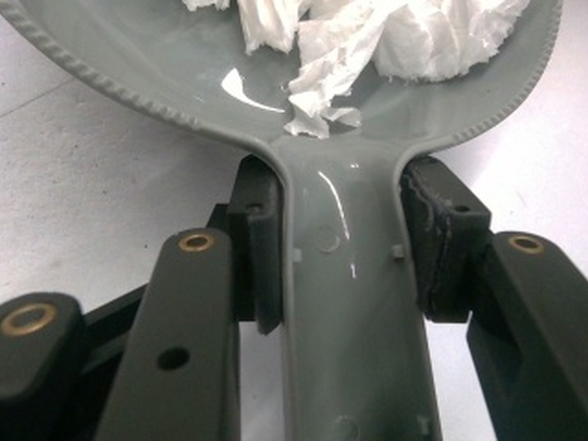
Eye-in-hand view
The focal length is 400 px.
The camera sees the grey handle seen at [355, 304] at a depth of 83 mm.
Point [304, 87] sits 113 mm from the camera.
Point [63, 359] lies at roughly 55 mm from the camera.
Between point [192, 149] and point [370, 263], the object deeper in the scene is point [192, 149].
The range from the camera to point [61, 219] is 122 mm.
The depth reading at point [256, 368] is 118 mm.
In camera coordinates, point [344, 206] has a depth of 92 mm.
